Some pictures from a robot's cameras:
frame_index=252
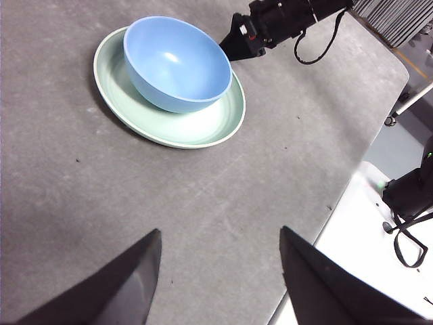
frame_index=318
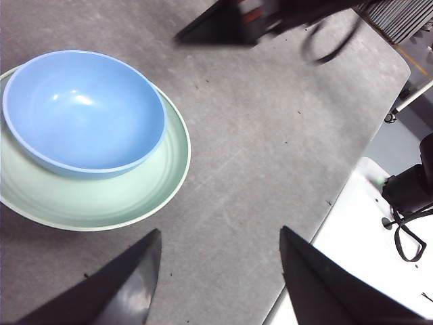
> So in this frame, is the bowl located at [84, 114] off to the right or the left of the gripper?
left
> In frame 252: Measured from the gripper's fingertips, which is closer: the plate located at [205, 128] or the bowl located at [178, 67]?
plate
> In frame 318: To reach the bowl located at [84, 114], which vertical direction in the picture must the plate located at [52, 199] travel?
up
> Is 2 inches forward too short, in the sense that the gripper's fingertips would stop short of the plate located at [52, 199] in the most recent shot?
yes
